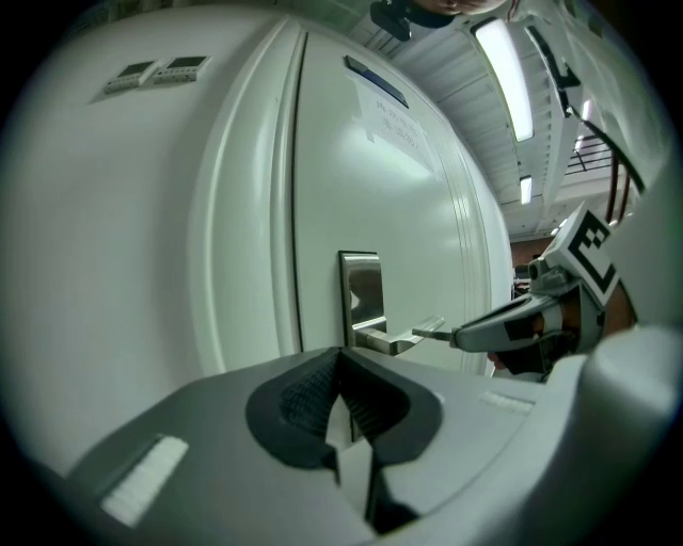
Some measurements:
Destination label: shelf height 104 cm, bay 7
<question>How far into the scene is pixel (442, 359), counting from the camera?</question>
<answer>37.4 centimetres</answer>
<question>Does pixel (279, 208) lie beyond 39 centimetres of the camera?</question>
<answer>no</answer>
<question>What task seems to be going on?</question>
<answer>A gripper seems to be working the door handle, probably to open or close the door.</answer>
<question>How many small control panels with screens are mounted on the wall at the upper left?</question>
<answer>Two panels.</answer>
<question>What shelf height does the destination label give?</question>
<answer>The label gives a shelf height of 104 cm.</answer>
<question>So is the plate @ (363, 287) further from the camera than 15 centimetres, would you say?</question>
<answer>yes</answer>
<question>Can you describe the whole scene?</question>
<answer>A fisheye view shows a pale door with a shiny metal handle, set in a white wall with small panels at the upper left. A gripper fills the bottom of the view, and another gripper-like device with a black-and-white square marker is near the handle on the right. Long bright lights hang from the ceiling in the background.</answer>
